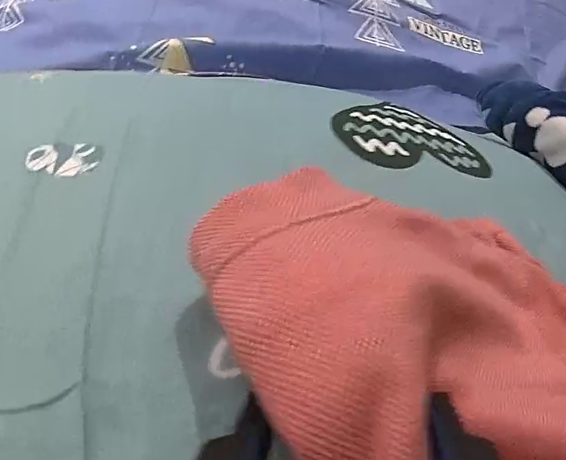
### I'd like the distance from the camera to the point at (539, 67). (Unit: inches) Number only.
29.3

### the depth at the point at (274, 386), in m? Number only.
0.099

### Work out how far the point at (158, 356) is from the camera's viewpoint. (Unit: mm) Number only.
143

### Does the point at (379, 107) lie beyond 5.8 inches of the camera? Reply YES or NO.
YES.

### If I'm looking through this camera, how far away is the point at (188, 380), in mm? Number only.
138

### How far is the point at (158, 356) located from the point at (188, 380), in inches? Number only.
0.6

